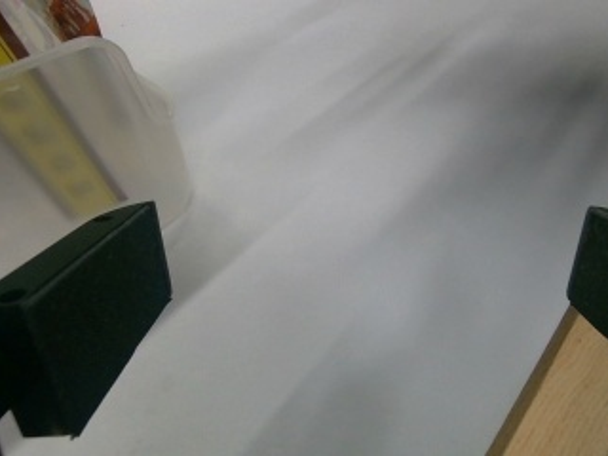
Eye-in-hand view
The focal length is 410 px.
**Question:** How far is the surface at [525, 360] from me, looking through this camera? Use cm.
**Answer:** Approximately 14.1 cm.

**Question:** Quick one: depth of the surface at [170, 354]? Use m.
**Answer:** Approximately 0.158 m.

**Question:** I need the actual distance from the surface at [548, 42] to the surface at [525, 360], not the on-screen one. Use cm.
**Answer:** Approximately 24.9 cm.

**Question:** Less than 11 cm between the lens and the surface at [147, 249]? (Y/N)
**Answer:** Y.

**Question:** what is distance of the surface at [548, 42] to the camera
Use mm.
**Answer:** Approximately 281 mm.

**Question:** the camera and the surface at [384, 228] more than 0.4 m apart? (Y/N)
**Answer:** N.

